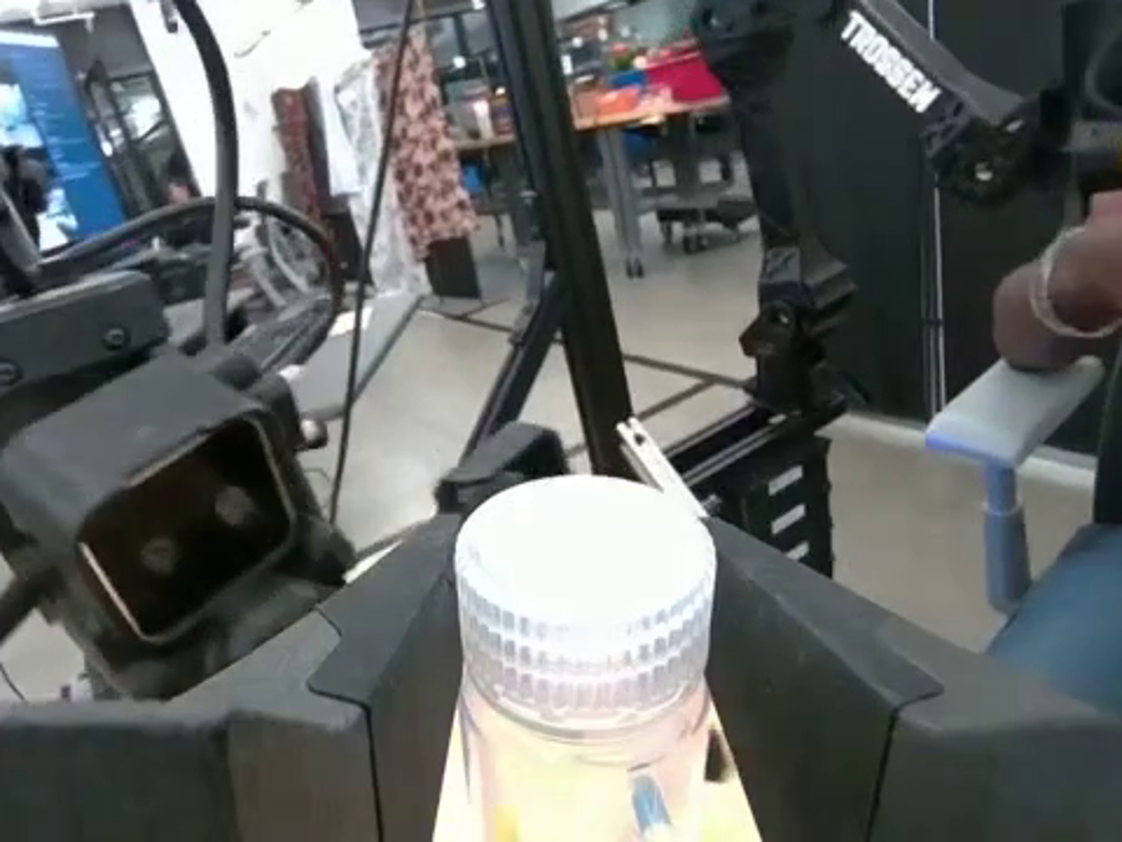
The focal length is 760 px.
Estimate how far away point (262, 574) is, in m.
0.180
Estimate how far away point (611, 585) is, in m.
0.087
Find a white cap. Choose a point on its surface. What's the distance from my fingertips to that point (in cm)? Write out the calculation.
Where the fingertips would meet: pixel (571, 560), depth ≈ 11.0 cm
White cap: pixel (580, 550), depth ≈ 9.3 cm
Forward = object depth - fingertip depth = 9.3 - 11.0 = -1.7 cm
Right of the fingertips ≈ 0.0 cm
Down from the fingertips ≈ -0.4 cm
Distance = sqrt(forward^2 + right^2 + down^2) = sqrt((-1.7)^2 + 0.0^2 + (-0.4)^2) = 1.7 cm
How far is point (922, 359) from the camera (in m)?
2.002
